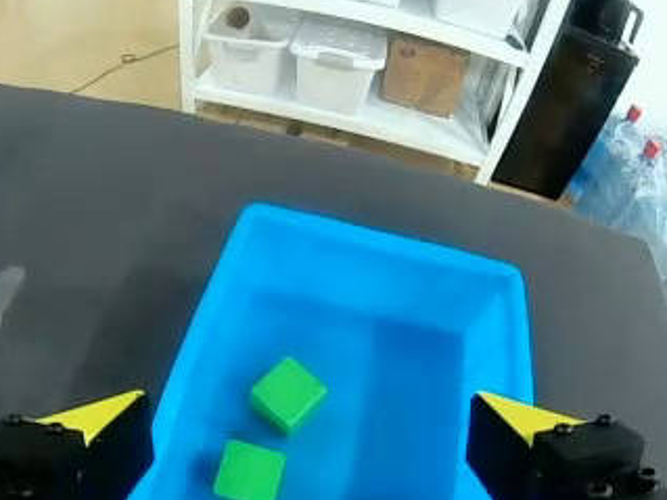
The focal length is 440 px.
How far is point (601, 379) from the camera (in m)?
0.29
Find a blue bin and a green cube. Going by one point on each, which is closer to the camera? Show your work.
Blue bin: pixel (410, 327), depth ≈ 29.0 cm
Green cube: pixel (285, 396), depth ≈ 22.8 cm
Depths: 22.8 < 29.0
Closer: green cube
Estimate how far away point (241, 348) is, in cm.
26.5
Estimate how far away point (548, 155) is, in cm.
142.2
